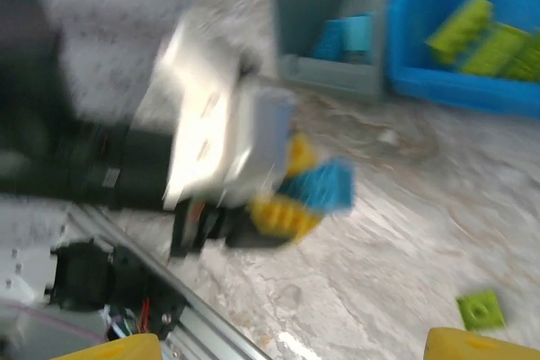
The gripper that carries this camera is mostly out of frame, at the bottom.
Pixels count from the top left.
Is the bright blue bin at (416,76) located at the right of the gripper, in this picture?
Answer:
yes
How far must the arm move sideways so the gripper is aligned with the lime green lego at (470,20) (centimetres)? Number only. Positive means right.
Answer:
18.6
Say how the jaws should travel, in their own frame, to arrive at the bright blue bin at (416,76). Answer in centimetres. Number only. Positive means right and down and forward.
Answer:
12.7, -4.8, 30.2
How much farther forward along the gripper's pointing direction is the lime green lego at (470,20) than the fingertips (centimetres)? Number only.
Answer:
33.6
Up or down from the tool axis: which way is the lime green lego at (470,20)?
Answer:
up
